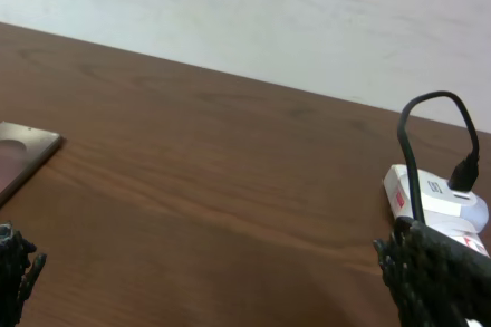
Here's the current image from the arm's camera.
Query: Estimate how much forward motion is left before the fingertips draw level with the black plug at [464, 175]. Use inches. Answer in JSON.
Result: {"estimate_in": 7.6}
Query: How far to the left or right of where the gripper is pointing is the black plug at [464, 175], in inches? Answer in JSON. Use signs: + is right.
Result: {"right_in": 9.0}
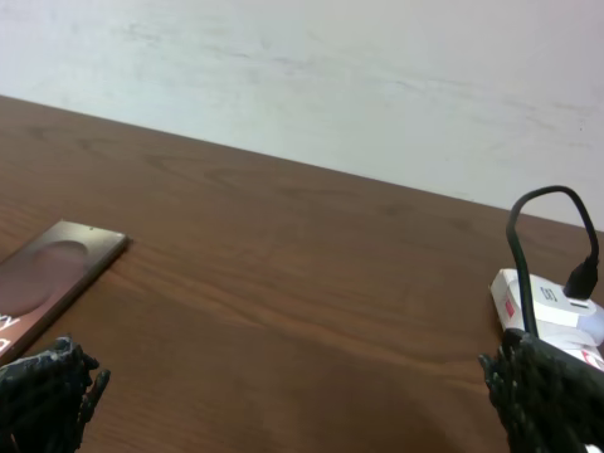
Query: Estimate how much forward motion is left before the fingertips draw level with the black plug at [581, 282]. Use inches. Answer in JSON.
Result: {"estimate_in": 7.6}
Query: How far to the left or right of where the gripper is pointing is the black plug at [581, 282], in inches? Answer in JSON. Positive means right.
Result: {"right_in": 9.0}
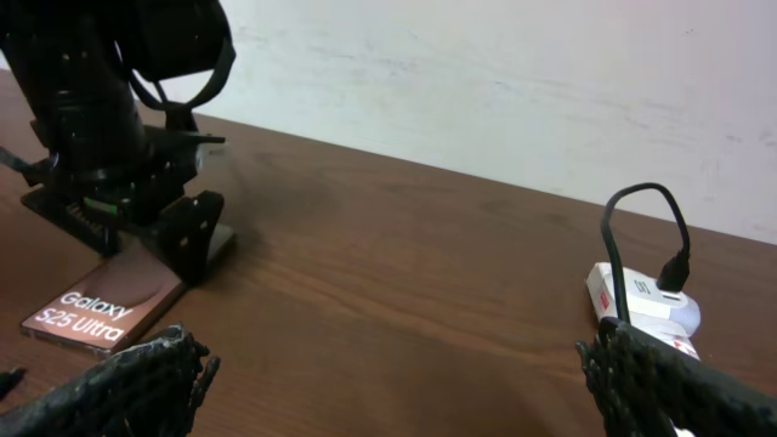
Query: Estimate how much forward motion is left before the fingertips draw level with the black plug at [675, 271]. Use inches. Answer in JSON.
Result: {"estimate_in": 7.6}
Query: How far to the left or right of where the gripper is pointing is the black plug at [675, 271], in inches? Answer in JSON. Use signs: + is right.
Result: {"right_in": 9.0}
